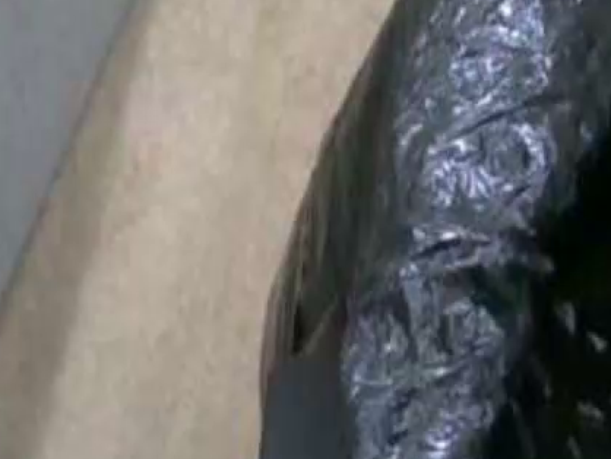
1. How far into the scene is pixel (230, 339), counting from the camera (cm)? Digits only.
54.5
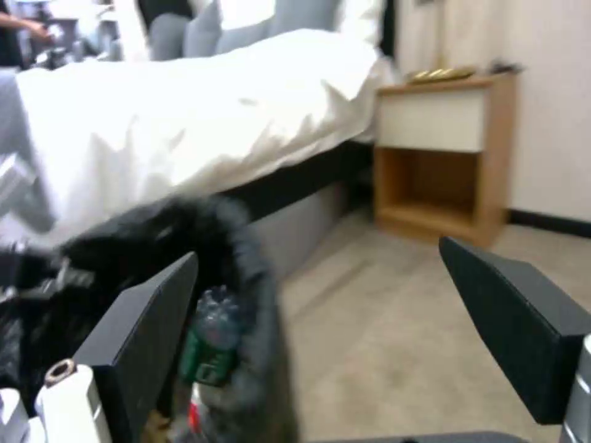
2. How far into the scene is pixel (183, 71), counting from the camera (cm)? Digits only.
70.7
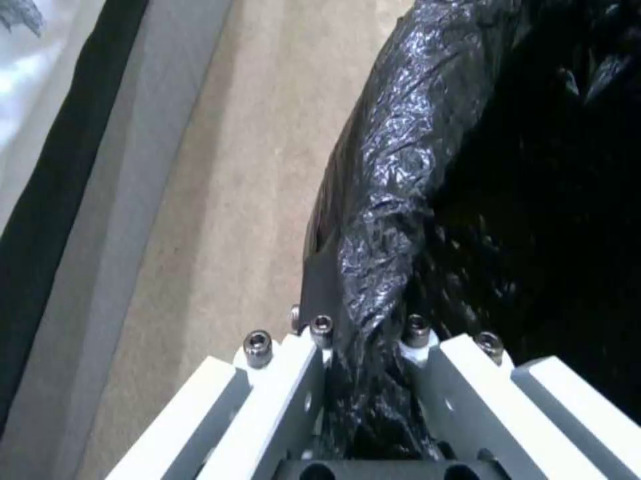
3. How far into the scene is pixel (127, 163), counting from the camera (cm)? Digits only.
52.0
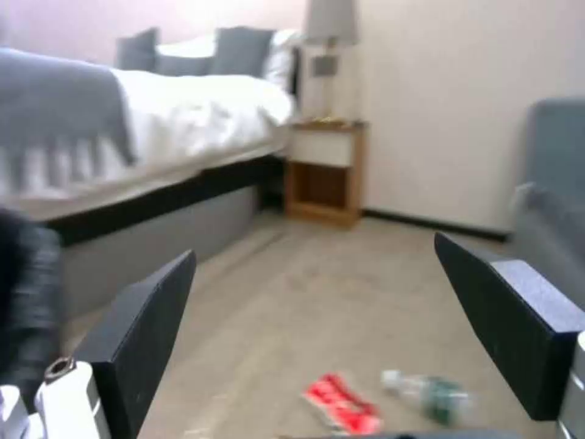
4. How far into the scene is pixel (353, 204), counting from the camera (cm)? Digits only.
177.2
